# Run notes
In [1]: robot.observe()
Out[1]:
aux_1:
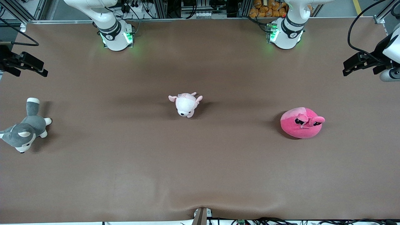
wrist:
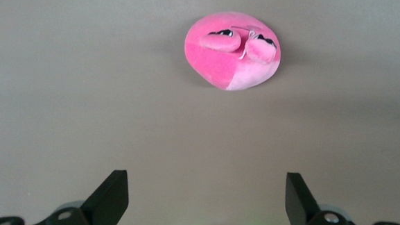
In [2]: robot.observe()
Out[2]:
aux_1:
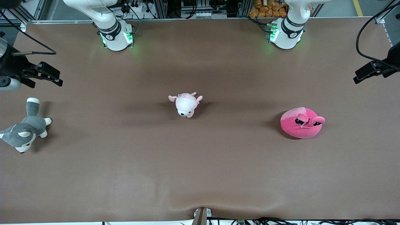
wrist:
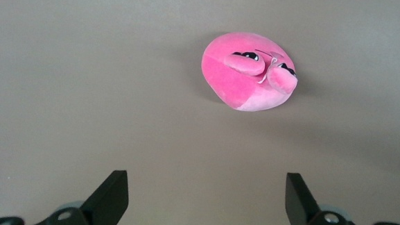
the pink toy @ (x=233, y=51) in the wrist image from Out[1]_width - 16.2 centimeters
